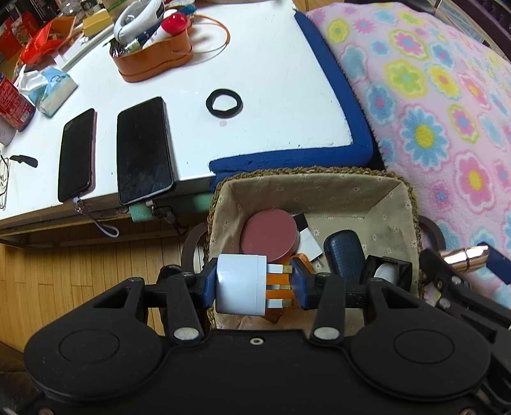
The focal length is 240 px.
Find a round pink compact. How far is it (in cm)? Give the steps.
Position in the image: (270, 234)
Endpoints: (244, 224), (298, 245)
Size in pixels = √((298 - 244)² + (245 - 224)²) = 58 px
Actual size ≈ 7.2 cm
Distance from the camera = focal length · actual size / size in pixels = 240 · 7.2 / 58 = 29.8 cm
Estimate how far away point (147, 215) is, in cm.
31.2
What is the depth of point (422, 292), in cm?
20.9
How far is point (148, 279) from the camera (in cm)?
51.9
